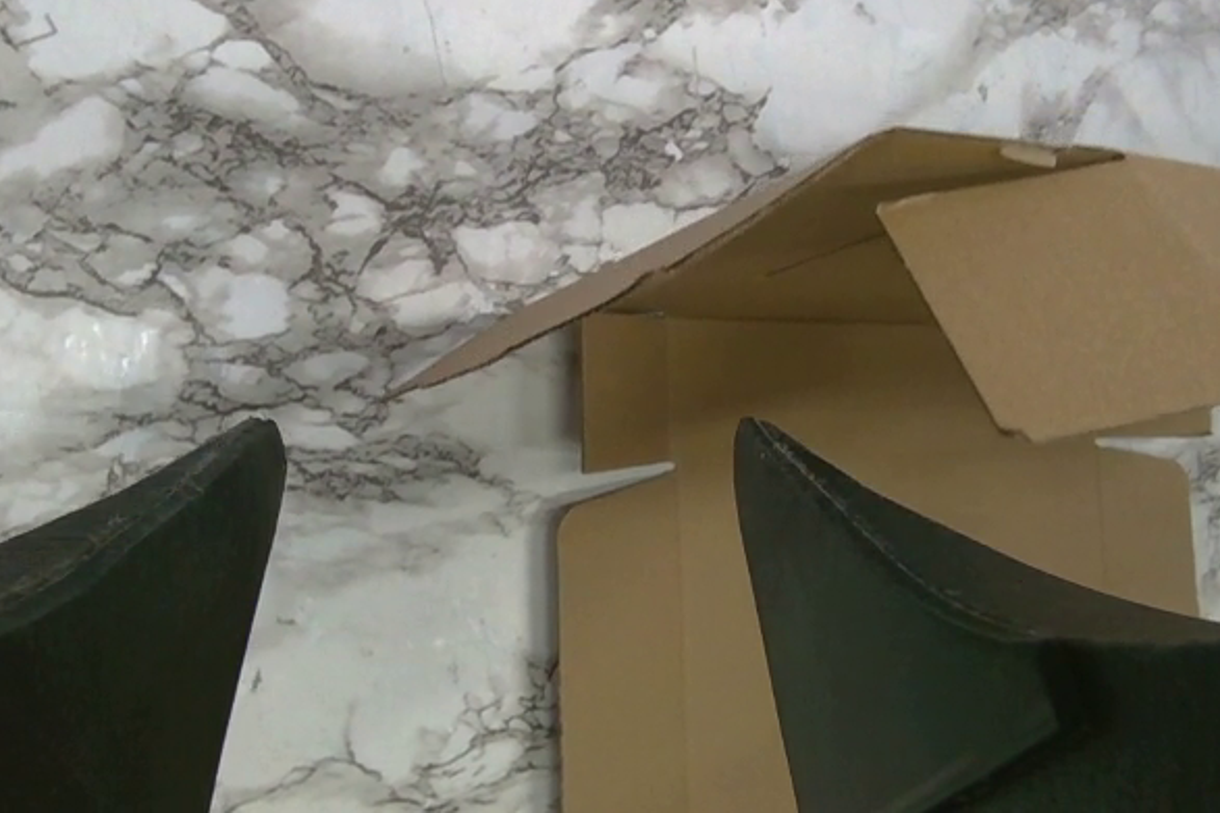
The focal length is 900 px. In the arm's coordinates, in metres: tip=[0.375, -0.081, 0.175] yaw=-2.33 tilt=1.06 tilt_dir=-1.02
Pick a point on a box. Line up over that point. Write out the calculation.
Box: pixel (977, 302)
Going straight down, the gripper lands at: (317, 441)
Gap right in the picture ≈ 0.100 m
Gap up in the picture ≈ 0.028 m
Picture right, in the arm's axes = (cos(yaw), sin(yaw)) = (cos(-2.33), sin(-2.33)) = (-0.688, -0.725)
Picture up, in the arm's axes = (-sin(yaw), cos(yaw)) = (0.725, -0.688)
Move = gap right × picture right + gap up × picture up = 0.100 × (-0.688, -0.725) + 0.028 × (0.725, -0.688) = (-0.049, -0.092) m
New position = tip + move = (0.375, -0.081) + (-0.049, -0.092) = (0.326, -0.173) m
Length of the move = √((-0.049)² + (-0.092)²) = 0.104 m
Lined up to begin with (within 0.02 m)? 0.104 ≥ 0.02, so no
